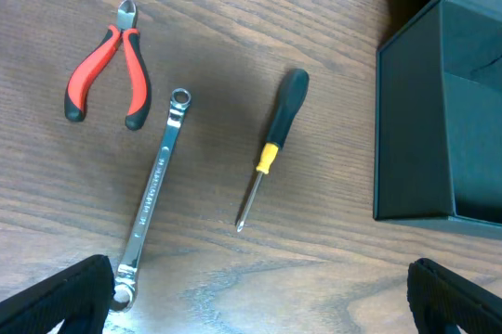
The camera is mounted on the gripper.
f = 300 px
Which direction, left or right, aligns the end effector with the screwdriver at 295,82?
Right, judging by the image.
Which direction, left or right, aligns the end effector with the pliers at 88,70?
Left, judging by the image.
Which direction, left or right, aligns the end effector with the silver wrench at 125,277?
Left, judging by the image.
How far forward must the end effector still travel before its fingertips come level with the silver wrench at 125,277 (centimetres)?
8 centimetres along the approach axis.
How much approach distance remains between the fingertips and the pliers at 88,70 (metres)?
0.16 metres from the fingertips.
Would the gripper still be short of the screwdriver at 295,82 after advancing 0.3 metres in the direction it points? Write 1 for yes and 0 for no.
0
